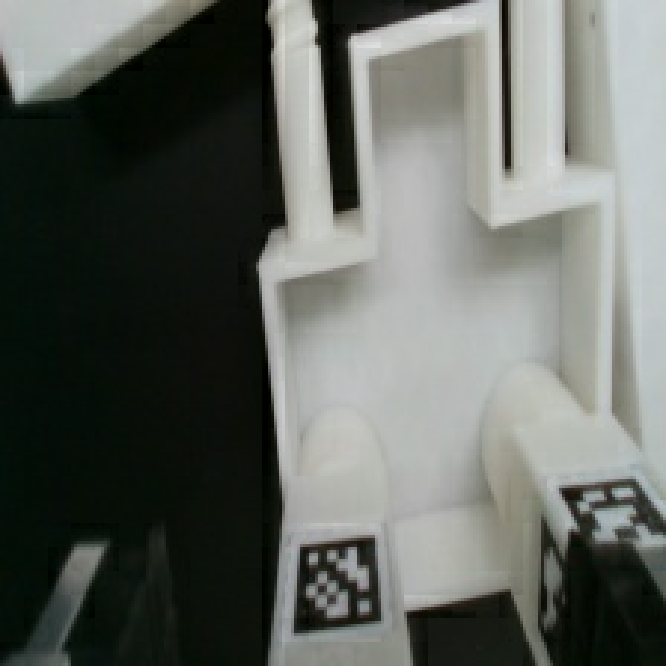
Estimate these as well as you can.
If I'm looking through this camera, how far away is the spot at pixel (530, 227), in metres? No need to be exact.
0.15 m from the camera.
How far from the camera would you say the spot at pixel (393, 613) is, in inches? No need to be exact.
The camera is 4 in from the spot at pixel (393, 613).
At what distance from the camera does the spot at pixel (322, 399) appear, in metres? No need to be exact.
Estimated at 0.16 m.
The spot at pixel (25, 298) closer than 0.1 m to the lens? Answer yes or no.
no
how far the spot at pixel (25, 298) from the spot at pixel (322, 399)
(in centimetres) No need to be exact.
My estimate is 10 cm.
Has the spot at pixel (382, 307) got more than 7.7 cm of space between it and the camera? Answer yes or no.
yes
